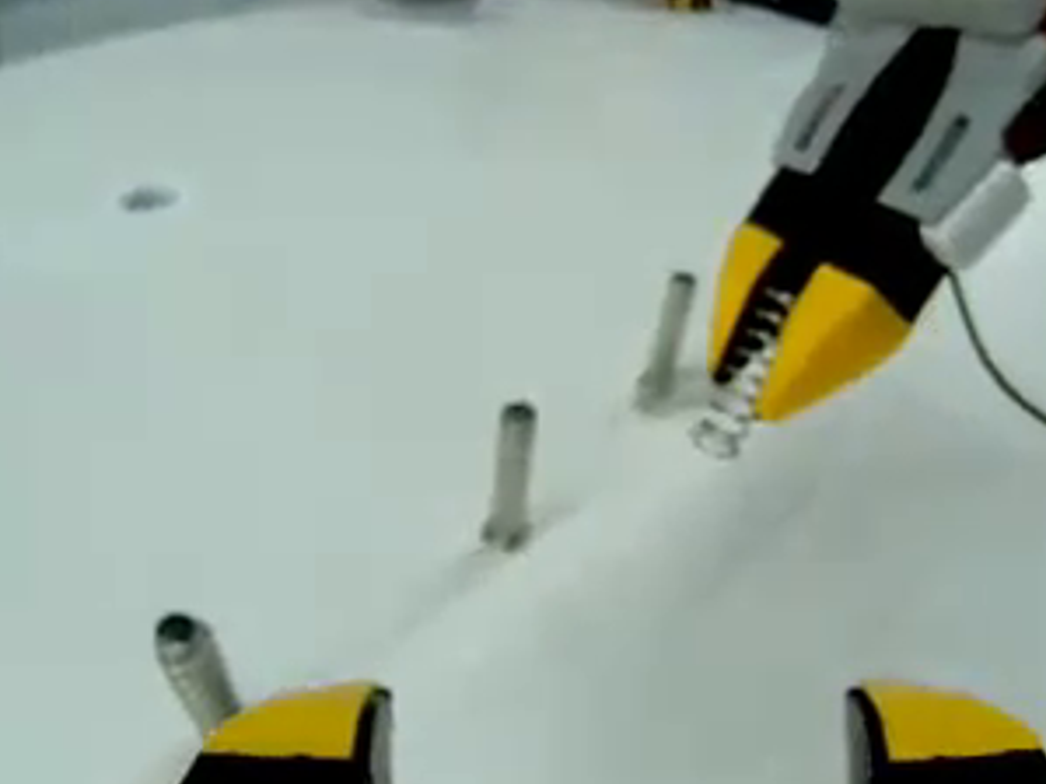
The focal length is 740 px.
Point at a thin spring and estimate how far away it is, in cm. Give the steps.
Pixel: (771, 320)
Edges: (709, 453), (785, 296)
Size in the image = sqrt((785 - 709)^2 + (453 - 296)^2) = 174 px
Physical size ≈ 5.2 cm
Depth = focal length * physical size / size in the image = 740 * 5.2 / 174 = 22.1 cm
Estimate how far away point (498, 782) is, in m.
0.182
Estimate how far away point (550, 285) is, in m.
0.409
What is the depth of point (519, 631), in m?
0.226
